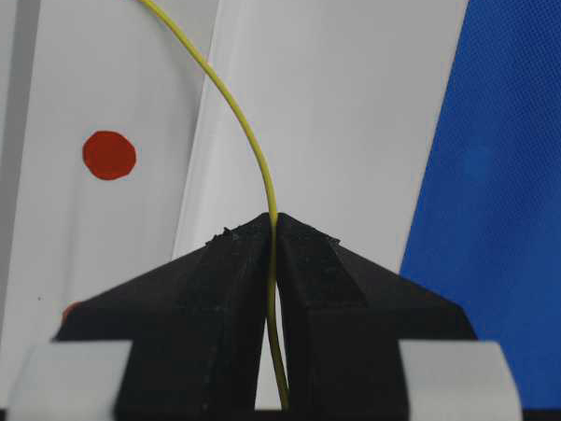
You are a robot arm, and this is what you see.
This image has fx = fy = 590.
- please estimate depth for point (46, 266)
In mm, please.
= 200
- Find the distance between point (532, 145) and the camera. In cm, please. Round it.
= 23
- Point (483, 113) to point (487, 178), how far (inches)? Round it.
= 1
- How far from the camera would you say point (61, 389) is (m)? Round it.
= 0.06
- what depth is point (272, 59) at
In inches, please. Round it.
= 8
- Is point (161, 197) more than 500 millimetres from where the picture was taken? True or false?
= false
